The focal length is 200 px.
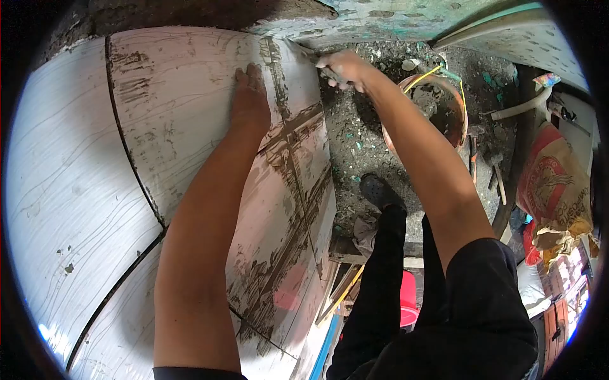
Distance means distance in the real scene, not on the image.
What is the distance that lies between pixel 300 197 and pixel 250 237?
0.240 m

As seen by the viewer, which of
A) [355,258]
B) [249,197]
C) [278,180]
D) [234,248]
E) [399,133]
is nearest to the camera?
[399,133]

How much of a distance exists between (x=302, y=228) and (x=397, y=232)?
1.185 ft

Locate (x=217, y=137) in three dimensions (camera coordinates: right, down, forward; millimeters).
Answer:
(-131, -82, 262)

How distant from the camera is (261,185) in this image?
0.381m

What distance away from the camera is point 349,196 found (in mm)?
923

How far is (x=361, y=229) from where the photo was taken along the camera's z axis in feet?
3.062

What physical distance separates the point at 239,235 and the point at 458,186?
343 mm

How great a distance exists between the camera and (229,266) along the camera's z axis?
0.296m

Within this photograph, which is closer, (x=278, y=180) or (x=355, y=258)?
(x=278, y=180)

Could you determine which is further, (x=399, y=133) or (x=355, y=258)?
(x=355, y=258)

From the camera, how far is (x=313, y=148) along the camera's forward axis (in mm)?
651

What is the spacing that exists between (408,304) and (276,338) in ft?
2.955

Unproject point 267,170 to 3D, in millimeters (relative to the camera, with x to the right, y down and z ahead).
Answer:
(-79, -45, 399)

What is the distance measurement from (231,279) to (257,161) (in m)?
0.224

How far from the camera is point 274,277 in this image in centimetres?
43.1

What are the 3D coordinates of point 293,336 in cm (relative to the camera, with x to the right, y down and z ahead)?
(-4.1, 49.2, 53.3)

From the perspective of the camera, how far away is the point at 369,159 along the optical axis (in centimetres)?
78.8

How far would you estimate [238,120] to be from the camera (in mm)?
248

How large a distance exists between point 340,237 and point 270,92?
86.8 cm

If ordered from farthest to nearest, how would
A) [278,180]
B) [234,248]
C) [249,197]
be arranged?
[278,180] > [249,197] > [234,248]

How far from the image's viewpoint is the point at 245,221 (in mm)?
338

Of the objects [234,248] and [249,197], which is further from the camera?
[249,197]
